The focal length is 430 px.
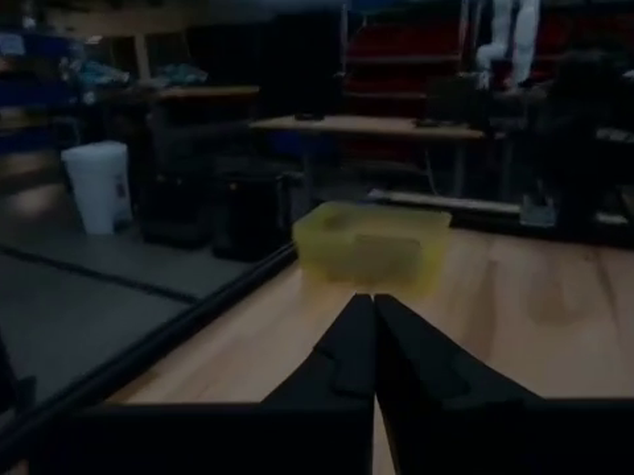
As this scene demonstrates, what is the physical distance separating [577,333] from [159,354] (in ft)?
1.33

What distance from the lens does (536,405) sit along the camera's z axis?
37 millimetres

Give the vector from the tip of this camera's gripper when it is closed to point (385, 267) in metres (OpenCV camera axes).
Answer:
(0.065, 0.015, 0.396)

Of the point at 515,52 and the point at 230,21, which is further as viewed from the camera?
the point at 230,21

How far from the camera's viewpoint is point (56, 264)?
2.70 metres

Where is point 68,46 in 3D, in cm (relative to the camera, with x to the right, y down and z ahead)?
(-217.4, -167.1, 384.0)

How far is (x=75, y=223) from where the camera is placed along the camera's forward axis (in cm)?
344.7

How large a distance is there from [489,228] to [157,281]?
2.11 metres

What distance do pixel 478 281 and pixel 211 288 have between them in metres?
1.97

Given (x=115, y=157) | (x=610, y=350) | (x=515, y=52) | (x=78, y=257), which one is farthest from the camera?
(x=115, y=157)

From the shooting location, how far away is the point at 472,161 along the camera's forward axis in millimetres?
2846

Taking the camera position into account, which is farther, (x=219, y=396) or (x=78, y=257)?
(x=78, y=257)

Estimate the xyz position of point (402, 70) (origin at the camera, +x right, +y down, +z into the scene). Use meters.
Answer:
(0.742, -1.449, 3.682)

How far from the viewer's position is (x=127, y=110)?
3.53m

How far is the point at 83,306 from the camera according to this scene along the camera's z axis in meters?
2.19

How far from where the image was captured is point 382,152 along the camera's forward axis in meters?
3.77

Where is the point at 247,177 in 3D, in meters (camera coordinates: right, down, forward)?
(-0.418, -0.366, 2.637)

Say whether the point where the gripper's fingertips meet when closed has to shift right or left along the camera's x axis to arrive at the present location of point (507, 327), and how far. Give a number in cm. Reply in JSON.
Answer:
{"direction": "right", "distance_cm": 18.0}

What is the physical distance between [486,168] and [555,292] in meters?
2.60

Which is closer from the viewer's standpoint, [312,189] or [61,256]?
[61,256]

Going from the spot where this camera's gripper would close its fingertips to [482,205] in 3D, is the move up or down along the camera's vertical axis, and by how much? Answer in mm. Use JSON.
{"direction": "up", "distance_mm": 81}

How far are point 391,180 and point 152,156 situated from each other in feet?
6.54

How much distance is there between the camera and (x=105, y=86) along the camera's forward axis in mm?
3568

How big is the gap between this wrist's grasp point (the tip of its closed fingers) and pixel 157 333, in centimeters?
35.7

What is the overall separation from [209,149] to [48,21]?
6.423ft

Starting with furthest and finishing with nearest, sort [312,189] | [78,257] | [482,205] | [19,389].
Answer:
1. [312,189]
2. [78,257]
3. [19,389]
4. [482,205]

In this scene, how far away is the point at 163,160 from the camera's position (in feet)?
11.02
